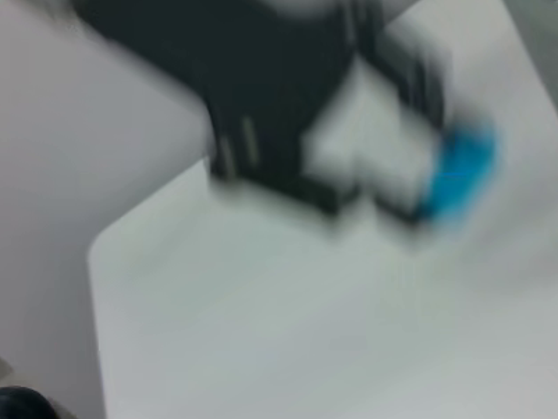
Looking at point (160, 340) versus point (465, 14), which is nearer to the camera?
point (160, 340)

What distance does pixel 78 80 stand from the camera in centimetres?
76.4

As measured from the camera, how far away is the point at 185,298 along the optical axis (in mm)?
649

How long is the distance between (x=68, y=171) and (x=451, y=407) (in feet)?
1.609

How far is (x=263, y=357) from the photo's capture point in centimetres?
54.8

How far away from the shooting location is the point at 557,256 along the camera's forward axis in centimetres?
46.8

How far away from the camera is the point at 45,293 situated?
869 mm

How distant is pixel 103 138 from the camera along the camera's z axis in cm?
79.8

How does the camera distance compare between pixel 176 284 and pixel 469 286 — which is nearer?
pixel 469 286

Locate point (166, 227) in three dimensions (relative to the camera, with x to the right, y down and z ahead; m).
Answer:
(-0.099, 0.016, 0.743)

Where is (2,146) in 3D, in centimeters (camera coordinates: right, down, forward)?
(-25.3, -5.7, 77.9)

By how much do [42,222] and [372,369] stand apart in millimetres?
451

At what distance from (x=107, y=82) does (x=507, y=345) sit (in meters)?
0.468

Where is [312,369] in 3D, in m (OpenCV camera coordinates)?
(0.021, 0.099, 0.515)

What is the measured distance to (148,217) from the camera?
2.539ft

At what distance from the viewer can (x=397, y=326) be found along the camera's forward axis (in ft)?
1.638

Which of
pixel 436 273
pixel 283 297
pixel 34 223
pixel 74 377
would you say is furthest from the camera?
pixel 74 377

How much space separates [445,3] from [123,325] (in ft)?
1.270

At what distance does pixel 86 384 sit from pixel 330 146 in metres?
0.440

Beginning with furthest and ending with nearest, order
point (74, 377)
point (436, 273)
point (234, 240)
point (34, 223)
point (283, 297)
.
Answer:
point (74, 377)
point (34, 223)
point (234, 240)
point (283, 297)
point (436, 273)

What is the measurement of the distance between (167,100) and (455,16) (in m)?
0.272

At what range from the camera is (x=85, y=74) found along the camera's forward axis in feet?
2.507

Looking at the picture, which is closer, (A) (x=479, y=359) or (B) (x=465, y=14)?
(A) (x=479, y=359)
